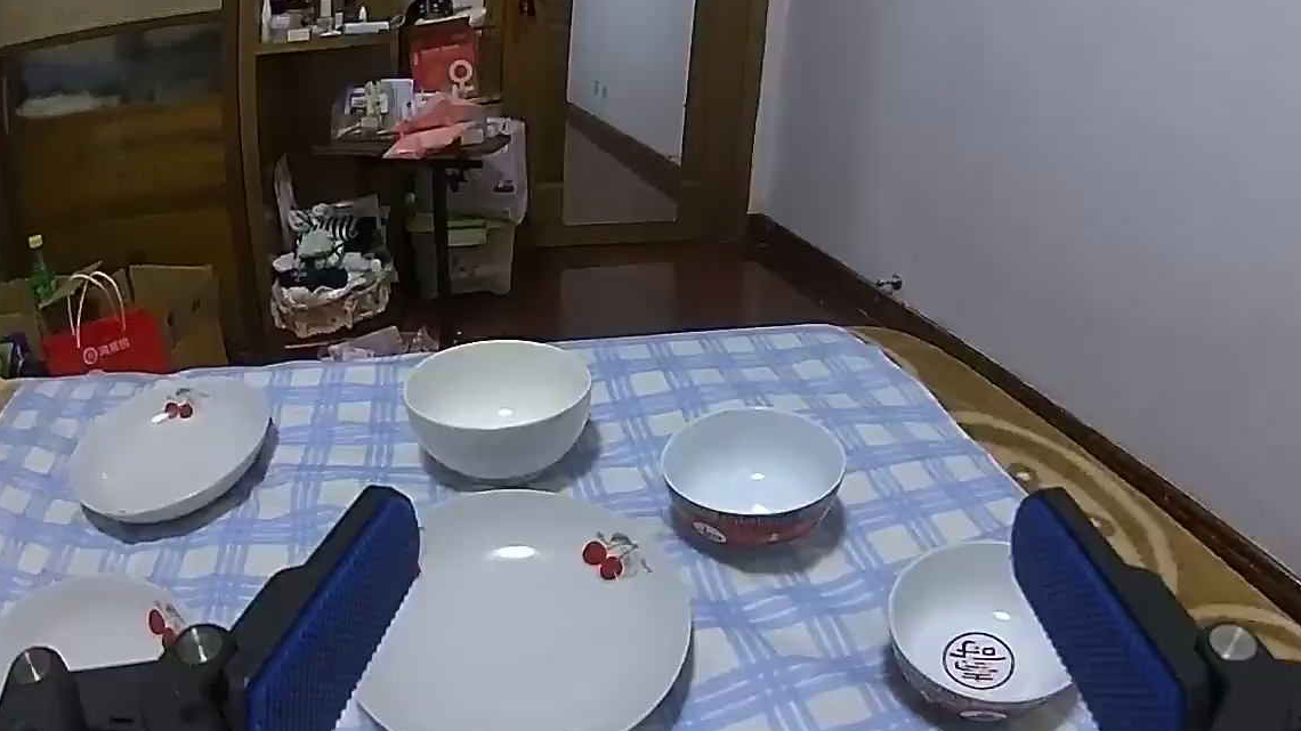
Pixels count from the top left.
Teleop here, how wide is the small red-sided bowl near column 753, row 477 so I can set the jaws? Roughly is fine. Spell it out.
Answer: Eleven centimetres.
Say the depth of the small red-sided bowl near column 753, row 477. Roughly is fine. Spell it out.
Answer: Forty-six centimetres.
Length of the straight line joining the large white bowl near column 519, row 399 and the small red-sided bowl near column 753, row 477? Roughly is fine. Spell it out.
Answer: Nineteen centimetres.
